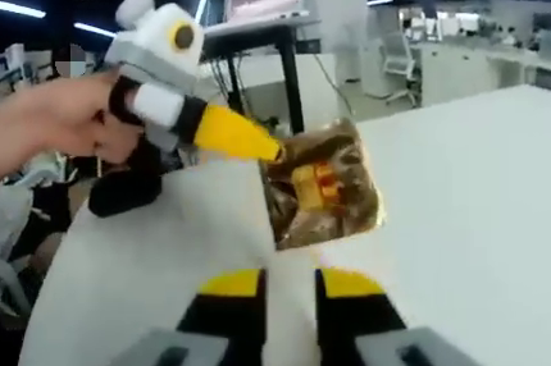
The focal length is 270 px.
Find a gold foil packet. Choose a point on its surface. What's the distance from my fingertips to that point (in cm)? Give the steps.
Where the fingertips would meet: at (310, 263), depth ≈ 12.8 cm
Gold foil packet: at (322, 195), depth ≈ 14.8 cm
Ahead = object depth - fingertip depth = 14.8 - 12.8 = 2.0 cm
Right of the fingertips ≈ 0.8 cm
Down from the fingertips ≈ -3.2 cm
Straight-line distance = √(ahead² + right² + down²) = √(2.0² + 0.8² + (-3.2)²) = 3.9 cm
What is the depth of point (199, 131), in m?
0.16
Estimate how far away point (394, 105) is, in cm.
320.6
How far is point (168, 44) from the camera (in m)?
0.19
